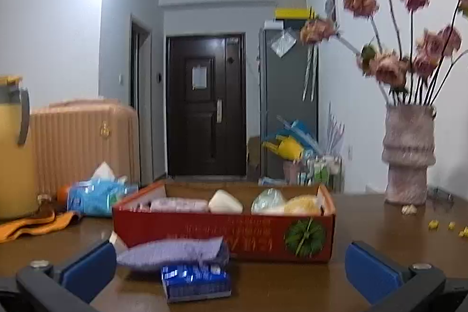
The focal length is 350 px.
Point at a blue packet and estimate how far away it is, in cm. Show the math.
Pixel: (184, 283)
Endpoints: (162, 284), (229, 278)
Span in the image = √((229 − 162)² + (284 − 278)²) = 67 px
Physical span ≈ 7.6 cm
Distance from the camera = focal length × physical span ÷ span in the image = 350 × 7.6 ÷ 67 = 39.7 cm
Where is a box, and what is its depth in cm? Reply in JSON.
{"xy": [253, 236], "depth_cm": 47.8}
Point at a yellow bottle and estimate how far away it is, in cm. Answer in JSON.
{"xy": [6, 152], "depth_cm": 64.0}
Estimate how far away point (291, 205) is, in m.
0.523
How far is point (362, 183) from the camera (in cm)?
186.8
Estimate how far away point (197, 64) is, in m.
5.066
